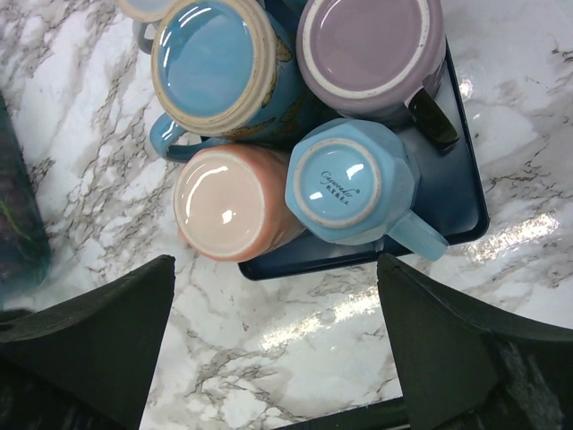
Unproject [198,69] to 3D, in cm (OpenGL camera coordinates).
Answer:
(-5.2, 8.5, -20.2)

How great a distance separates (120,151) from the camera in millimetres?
379

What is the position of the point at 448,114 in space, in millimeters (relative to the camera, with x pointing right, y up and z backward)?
(118, 76, -260)

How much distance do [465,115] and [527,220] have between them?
90 mm

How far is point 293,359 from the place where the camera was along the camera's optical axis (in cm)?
34.0

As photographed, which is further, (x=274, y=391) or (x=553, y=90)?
(x=274, y=391)

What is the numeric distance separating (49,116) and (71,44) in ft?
0.285

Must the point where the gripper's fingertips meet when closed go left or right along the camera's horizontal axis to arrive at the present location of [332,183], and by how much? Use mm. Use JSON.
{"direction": "right", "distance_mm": 29}

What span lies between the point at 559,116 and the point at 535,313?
14.3 centimetres

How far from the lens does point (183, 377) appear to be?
1.294ft

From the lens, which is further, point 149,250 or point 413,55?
point 149,250

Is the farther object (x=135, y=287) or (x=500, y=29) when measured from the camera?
(x=500, y=29)

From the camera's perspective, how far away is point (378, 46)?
19.3cm

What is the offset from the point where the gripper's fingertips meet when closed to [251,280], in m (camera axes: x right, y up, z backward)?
(-0.031, -0.043, -0.195)

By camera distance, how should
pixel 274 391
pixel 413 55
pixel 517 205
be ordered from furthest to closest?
pixel 274 391
pixel 517 205
pixel 413 55

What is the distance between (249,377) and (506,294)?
25.2 centimetres

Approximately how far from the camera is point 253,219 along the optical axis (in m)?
0.228

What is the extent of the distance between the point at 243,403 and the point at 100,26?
16.70 inches

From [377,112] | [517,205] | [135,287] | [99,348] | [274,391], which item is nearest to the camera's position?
[99,348]

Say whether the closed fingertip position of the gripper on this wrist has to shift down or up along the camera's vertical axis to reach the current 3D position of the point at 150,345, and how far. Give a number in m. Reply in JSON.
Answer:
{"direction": "down", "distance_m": 0.025}

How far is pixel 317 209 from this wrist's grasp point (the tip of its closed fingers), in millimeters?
52

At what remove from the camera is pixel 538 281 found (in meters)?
0.257

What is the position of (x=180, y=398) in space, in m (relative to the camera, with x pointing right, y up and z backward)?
(-0.125, -0.208, -0.400)

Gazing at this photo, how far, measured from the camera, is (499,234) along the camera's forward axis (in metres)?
0.261

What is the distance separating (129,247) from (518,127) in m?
0.386

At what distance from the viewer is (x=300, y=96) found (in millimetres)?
237

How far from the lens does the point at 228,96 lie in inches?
7.77
